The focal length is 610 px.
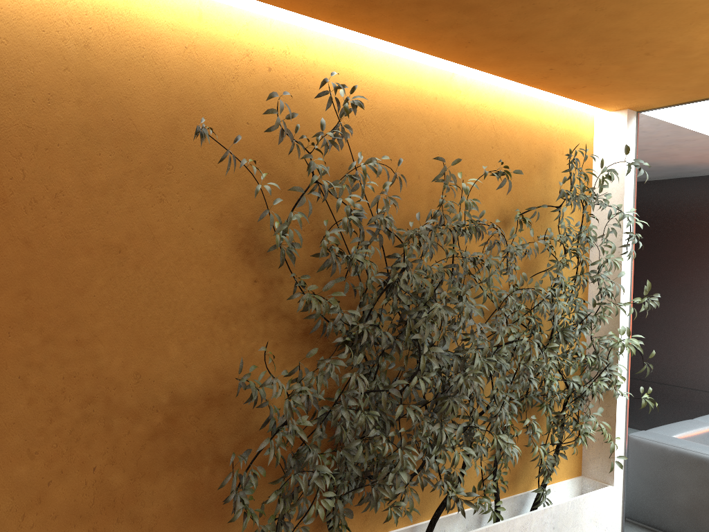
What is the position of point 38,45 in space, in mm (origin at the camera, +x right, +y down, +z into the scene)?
(-1188, -829, 2308)

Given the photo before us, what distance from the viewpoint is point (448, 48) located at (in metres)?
3.19

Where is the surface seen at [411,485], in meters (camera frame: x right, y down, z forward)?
(0.27, 1.05, 2.95)

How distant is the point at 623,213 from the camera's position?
4.01 metres

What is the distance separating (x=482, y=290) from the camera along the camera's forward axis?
3.77 m

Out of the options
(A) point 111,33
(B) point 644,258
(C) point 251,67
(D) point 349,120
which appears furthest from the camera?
(B) point 644,258

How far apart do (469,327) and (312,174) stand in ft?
4.88

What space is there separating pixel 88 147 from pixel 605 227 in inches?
124

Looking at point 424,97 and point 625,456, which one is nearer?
point 424,97

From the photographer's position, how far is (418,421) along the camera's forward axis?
2.87 meters

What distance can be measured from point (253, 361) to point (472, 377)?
1.04m

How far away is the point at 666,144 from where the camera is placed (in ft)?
17.5

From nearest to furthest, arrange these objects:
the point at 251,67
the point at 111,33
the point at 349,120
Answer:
the point at 111,33, the point at 251,67, the point at 349,120

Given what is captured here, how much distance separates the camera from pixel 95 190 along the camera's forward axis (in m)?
2.44

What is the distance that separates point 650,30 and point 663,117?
6.10 ft

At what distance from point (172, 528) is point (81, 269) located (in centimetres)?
118

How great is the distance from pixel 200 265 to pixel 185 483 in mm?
952

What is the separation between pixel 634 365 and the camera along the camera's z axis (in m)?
7.45

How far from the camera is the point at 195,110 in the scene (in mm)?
2674

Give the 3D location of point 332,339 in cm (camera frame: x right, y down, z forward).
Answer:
(-11, 38, 312)

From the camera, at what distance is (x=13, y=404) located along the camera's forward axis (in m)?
2.28

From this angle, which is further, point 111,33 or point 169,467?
point 169,467

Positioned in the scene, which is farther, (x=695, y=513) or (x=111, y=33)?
(x=695, y=513)
